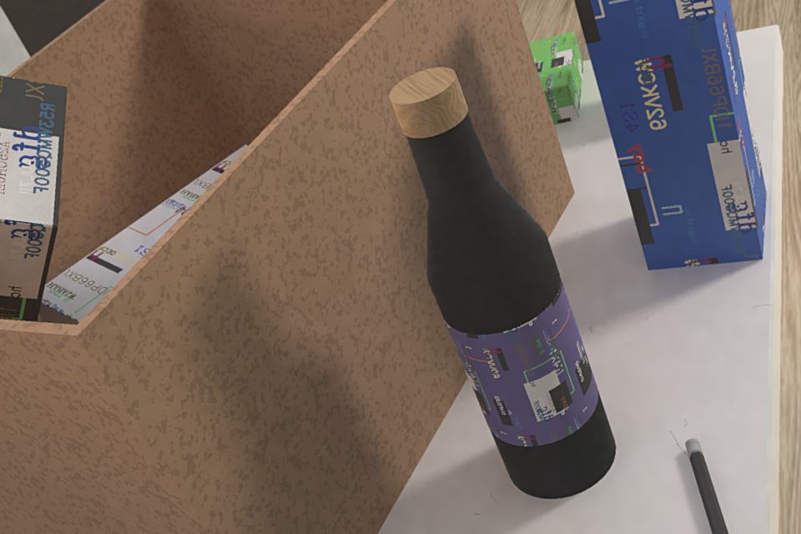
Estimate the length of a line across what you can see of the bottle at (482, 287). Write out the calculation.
True size ≈ 5.8 cm
Opposite edges: (437, 303), (555, 263)
Apparent size = √((555 − 437)² + (303 − 263)²) = 125 px
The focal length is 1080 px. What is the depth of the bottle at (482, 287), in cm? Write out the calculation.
Distance from the camera = focal length × true size ÷ apparent size = 1080 × 5.8 ÷ 125 = 50.1 cm
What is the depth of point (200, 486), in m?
0.468
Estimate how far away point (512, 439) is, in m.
0.540
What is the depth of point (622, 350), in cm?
63.1
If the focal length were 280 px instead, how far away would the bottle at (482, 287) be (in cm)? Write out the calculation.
Distance from the camera = focal length × true size ÷ apparent size = 280 × 5.8 ÷ 125 = 13.0 cm
